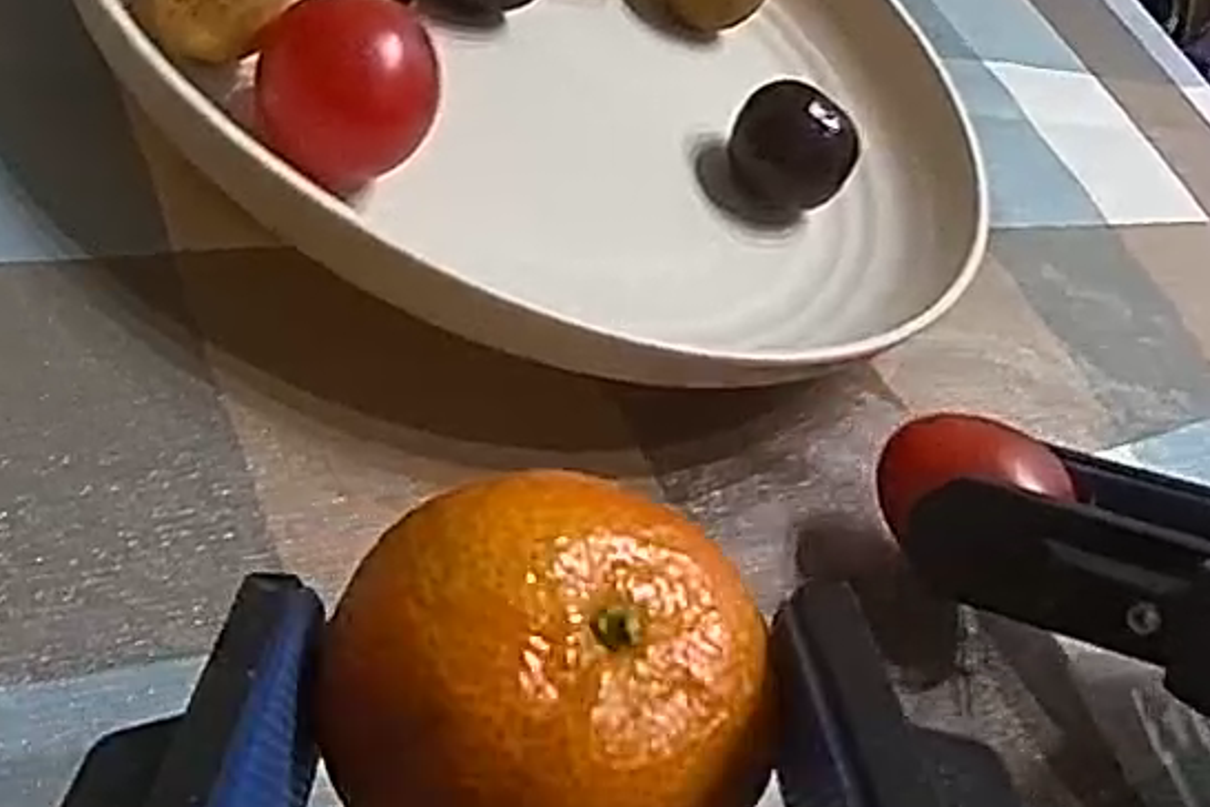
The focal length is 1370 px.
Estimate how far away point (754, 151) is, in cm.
26.6
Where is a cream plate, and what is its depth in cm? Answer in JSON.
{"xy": [550, 227], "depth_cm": 24.2}
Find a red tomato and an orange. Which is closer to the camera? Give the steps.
Red tomato: pixel (353, 87), depth ≈ 20.8 cm
Orange: pixel (550, 708), depth ≈ 10.3 cm
Comparison: 10.3 < 20.8
Answer: orange
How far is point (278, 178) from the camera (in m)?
0.183
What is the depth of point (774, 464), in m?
0.230
